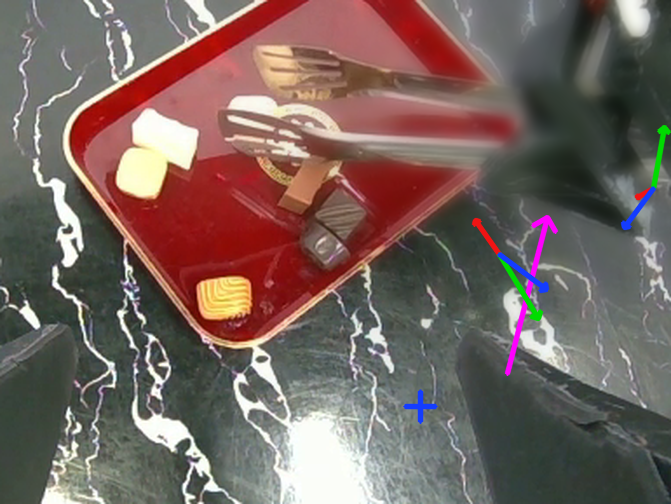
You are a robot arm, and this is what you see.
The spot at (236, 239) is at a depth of 383 millimetres.
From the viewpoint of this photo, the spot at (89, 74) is 398 millimetres away.
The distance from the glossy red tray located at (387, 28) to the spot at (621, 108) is 246 millimetres.
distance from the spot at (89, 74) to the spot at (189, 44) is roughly 63 millimetres
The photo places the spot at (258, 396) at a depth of 362 millimetres.
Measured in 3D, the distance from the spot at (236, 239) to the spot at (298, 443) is 117 millimetres.
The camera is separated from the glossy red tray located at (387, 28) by 449 millimetres.
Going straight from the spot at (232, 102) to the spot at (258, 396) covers 173 millimetres.
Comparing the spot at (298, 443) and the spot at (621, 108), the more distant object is the spot at (298, 443).
